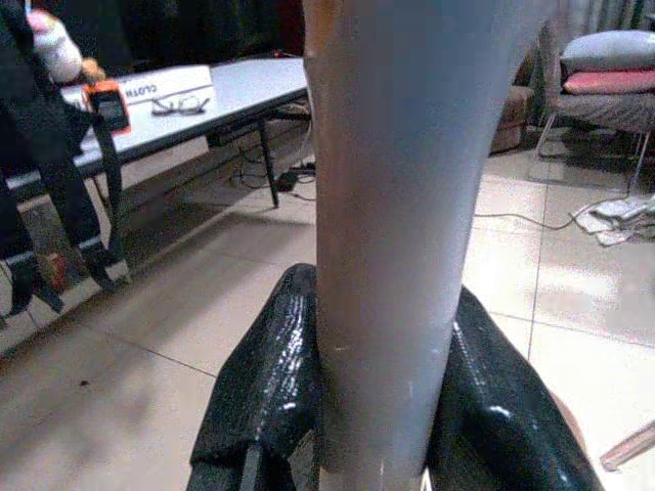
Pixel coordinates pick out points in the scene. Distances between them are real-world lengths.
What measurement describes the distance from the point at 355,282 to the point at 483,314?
1.09 inches

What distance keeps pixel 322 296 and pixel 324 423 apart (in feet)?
0.076

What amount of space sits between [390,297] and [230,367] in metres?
0.027

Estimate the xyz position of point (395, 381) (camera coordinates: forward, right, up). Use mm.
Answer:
(60, 9, -20)

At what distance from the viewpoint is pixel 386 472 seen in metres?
0.070

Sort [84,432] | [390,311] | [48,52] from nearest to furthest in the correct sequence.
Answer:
[390,311] < [48,52] < [84,432]

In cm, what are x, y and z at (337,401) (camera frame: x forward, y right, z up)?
(6.6, 0.1, -2.5)

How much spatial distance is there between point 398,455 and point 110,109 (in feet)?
2.616

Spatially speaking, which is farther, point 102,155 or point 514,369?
point 102,155

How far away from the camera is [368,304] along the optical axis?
56 millimetres

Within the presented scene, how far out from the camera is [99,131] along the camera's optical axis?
63.4 centimetres

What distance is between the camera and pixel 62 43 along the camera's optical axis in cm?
63.1

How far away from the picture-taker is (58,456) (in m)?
0.880

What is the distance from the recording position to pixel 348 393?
0.064 meters

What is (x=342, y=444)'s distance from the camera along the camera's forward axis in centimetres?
6.9

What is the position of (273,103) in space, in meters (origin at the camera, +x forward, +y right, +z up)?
(0.884, -0.122, 0.301)

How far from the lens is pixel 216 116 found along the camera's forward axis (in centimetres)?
78.5

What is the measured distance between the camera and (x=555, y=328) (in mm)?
1093

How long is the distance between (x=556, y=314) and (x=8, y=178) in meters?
1.224

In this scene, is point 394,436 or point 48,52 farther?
point 48,52

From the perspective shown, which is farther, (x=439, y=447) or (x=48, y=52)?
(x=48, y=52)

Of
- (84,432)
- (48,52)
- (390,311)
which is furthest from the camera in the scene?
(84,432)
